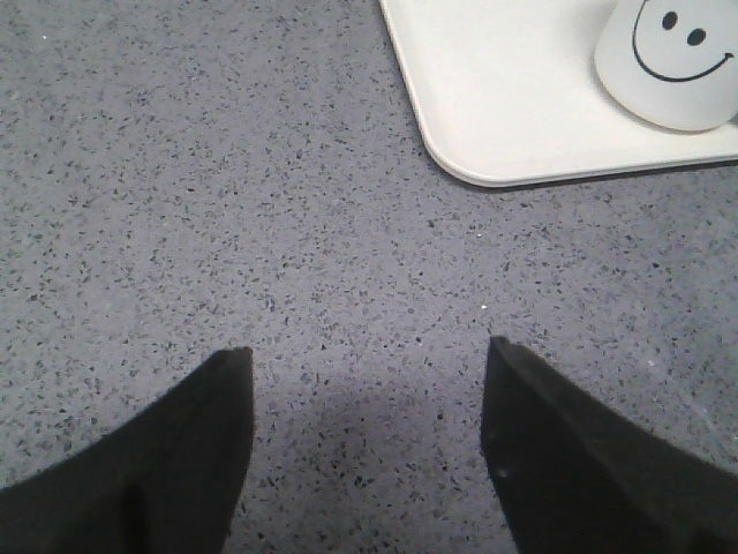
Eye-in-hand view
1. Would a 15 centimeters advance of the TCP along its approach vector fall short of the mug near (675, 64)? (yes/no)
Yes
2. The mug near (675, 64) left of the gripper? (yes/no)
No
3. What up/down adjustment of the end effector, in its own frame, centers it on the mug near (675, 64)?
6.0 centimeters up
